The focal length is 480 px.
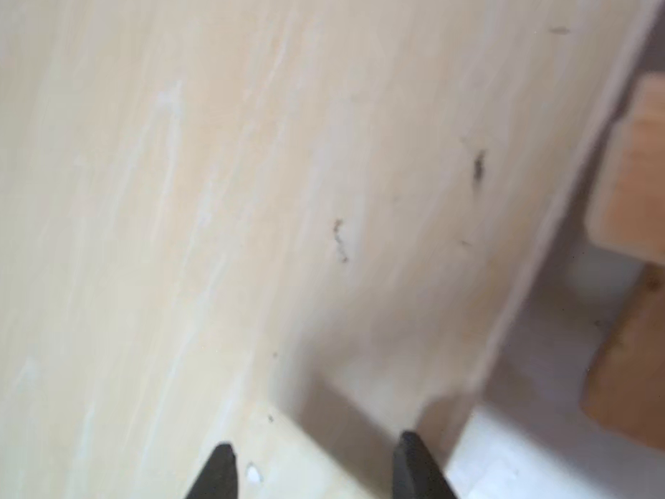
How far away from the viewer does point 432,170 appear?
94 mm

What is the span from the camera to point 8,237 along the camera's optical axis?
6.18 inches

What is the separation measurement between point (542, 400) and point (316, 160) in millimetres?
70

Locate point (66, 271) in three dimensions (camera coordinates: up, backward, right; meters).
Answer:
(-0.006, -0.145, -0.083)

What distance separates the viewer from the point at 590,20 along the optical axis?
80 millimetres

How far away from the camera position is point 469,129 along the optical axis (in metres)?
0.090

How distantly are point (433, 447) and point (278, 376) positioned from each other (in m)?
0.036

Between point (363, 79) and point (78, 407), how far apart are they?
12.6 centimetres

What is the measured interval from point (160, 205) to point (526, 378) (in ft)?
0.318

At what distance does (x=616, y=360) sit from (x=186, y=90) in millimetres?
106

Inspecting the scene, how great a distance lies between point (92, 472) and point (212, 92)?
4.43 inches

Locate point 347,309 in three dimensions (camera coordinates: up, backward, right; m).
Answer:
(-0.011, -0.105, 0.003)

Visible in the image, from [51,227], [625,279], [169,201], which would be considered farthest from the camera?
[51,227]

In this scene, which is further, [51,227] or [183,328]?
[51,227]

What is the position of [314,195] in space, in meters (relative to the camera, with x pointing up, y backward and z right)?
(0.011, -0.105, -0.004)

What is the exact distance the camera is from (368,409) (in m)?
0.105

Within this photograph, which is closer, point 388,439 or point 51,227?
point 388,439

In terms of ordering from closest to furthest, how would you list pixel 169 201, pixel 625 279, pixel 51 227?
1. pixel 625 279
2. pixel 169 201
3. pixel 51 227

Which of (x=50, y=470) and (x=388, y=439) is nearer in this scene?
(x=388, y=439)

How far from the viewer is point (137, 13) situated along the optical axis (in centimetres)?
12.3

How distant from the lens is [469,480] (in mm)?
121

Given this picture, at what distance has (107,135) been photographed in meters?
0.132

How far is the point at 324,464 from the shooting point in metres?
0.111
